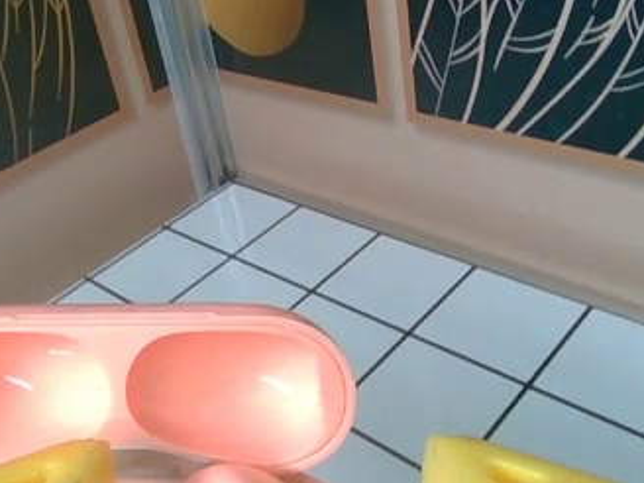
Query: Where along the depth axis is the spot at (114, 362), counting from the camera?
A. 20.2 cm
B. 4.9 cm
C. 2.4 cm
D. 9.9 cm
Result: D
Query: The lid located at (116, 393) is how far from the camera?
A. 31.1 cm
B. 17.6 cm
C. 9.9 cm
Result: C
Query: Give me the depth of the spot at (366, 110).
A. 71.9 cm
B. 48.7 cm
C. 33.0 cm
Result: A
Query: how far past the spot at (326, 385) is the spot at (505, 116), depth-wise
A. 52.2 cm
B. 23.7 cm
Result: A
Query: depth from camera for the spot at (466, 324)
A. 61.7 cm
B. 286.1 cm
C. 102.9 cm
D. 171.6 cm
Result: A
Query: For this image, determine the depth of the spot at (366, 173).
A. 18.9 cm
B. 76.2 cm
C. 38.0 cm
Result: B
Query: I'm wondering how far the lid located at (116, 393) is from the spot at (22, 230).
A. 69.5 cm
B. 127.5 cm
Result: A
Query: Distance, the spot at (466, 324) to the spot at (505, 116)?
A. 16.6 cm
B. 7.6 cm
Result: A
